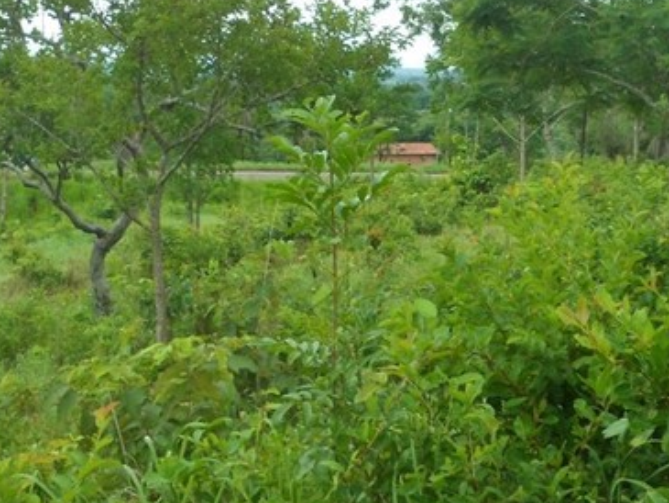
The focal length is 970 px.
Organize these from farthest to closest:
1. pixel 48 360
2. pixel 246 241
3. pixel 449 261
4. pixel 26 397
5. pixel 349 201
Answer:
pixel 246 241, pixel 48 360, pixel 26 397, pixel 449 261, pixel 349 201

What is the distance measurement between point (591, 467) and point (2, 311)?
349 inches

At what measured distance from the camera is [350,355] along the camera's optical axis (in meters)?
2.27

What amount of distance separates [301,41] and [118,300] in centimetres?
494

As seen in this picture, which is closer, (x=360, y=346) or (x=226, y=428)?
(x=360, y=346)

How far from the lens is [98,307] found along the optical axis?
35.5 feet

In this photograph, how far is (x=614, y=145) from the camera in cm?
1798

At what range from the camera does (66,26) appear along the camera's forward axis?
7425 millimetres

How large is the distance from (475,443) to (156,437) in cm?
143

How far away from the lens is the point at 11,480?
2.02m

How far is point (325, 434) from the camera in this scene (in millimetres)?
2234

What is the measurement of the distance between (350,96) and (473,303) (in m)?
5.71

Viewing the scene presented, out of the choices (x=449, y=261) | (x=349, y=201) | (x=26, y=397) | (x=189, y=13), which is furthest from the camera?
(x=189, y=13)

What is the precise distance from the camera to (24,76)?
26.1 ft

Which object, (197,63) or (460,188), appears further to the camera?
(460,188)

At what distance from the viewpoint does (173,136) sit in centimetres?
796

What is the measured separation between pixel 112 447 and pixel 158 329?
3925 mm

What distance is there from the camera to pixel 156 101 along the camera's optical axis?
7593mm

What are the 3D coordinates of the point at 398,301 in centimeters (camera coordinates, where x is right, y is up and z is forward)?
(17, -13, 255)

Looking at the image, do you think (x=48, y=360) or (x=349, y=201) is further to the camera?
(x=48, y=360)

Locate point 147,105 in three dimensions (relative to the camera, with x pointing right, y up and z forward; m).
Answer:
(-1.43, 1.13, 7.62)

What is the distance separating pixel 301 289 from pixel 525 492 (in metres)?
3.92

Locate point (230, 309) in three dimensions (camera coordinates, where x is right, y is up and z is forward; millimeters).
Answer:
(-774, -419, 7593)
